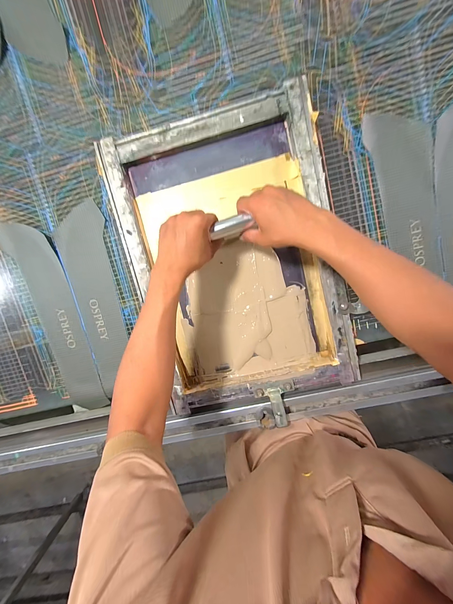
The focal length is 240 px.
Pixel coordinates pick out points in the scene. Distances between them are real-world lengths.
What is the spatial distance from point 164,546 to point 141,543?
0.070 ft

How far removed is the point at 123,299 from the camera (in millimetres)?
520

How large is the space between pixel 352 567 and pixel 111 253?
55.3cm

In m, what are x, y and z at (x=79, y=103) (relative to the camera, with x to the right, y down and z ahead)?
(-0.288, -0.390, 0.468)

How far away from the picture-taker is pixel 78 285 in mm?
520

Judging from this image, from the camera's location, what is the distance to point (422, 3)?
0.405 m

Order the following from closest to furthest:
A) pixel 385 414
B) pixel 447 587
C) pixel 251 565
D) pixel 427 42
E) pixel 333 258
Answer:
1. pixel 447 587
2. pixel 251 565
3. pixel 333 258
4. pixel 427 42
5. pixel 385 414

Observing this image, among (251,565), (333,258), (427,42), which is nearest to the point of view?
(251,565)

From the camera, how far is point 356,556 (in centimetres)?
15.4

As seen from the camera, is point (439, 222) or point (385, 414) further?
point (385, 414)

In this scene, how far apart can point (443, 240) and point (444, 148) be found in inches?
6.35

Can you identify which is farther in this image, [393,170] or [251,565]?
[393,170]

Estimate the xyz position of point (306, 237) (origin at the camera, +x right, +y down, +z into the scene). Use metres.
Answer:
(0.102, -0.083, 0.304)

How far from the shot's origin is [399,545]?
155 mm

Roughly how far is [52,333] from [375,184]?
0.743 m

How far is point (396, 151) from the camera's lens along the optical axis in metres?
0.428

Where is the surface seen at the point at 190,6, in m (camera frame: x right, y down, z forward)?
(-0.064, -0.531, 0.429)

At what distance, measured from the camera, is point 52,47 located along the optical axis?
0.453 meters

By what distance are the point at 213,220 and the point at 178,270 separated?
0.099 m

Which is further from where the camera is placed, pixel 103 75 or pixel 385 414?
pixel 385 414

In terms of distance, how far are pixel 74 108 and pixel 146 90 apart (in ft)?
0.495

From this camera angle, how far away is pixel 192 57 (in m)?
0.443

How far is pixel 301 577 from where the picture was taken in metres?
0.171
